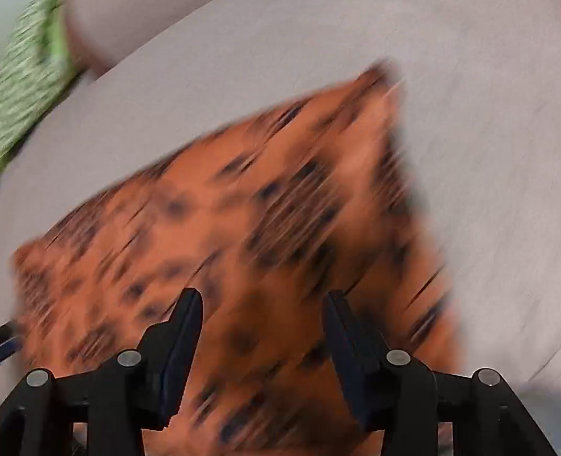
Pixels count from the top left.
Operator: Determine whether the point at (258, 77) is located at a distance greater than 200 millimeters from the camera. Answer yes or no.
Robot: Yes.
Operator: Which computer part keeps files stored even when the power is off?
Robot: The storage drive
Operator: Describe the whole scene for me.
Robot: An orange cloth with dark blotchy markings is spread over a pale grey surface. Black gripper fingers with round metal fasteners reach in from the bottom edge. Part of a green and white patterned item shows in the top left corner, and the picture is blurry.
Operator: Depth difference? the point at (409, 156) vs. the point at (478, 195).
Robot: 37 millimeters.
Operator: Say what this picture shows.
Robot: A blurry view of black gripper fingers over an orange cloth with dark markings, lying on a pale grey surface.
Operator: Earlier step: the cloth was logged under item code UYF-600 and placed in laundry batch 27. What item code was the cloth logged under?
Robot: UYF-600
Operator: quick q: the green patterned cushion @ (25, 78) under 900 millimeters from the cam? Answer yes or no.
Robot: Yes.
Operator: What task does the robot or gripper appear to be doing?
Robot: Handling or folding a patterned cloth
